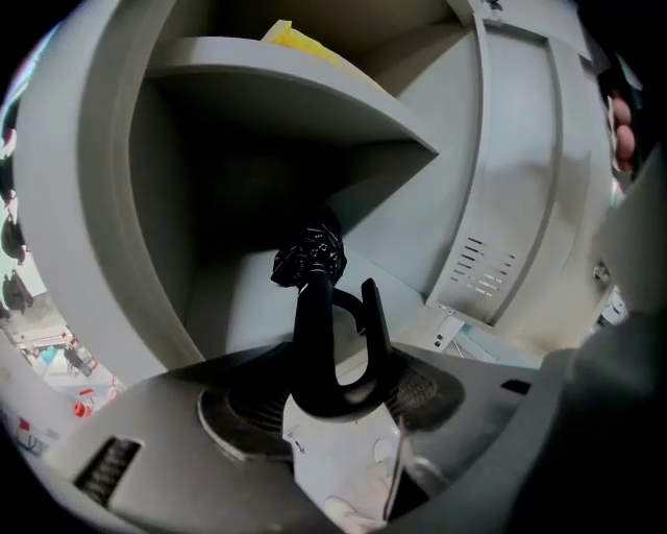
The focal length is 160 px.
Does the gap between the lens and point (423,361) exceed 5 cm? Yes.
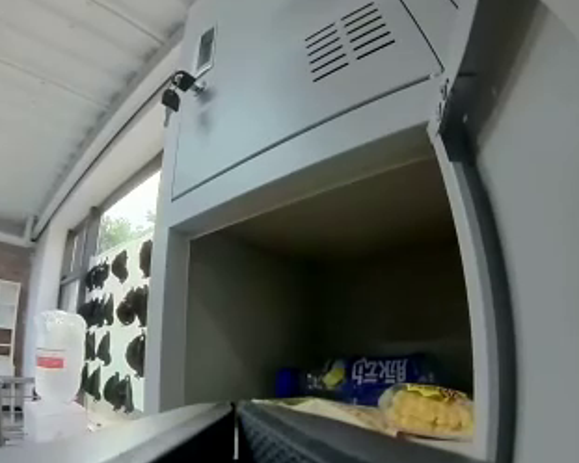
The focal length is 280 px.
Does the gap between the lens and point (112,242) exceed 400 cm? No.
